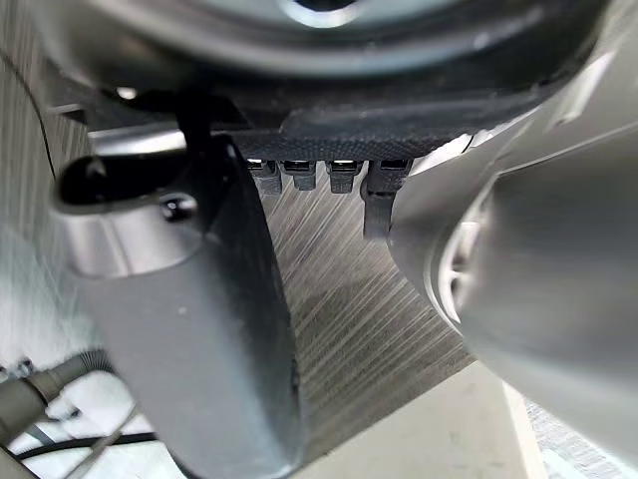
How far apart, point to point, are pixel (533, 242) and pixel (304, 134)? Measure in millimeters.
89 millimeters
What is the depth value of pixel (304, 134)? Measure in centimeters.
6.2 centimeters
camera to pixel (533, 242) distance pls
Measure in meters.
0.103 meters
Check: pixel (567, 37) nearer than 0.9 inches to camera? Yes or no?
no
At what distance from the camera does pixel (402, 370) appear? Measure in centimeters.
86.1 centimeters
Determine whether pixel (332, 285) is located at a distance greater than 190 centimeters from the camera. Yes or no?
no
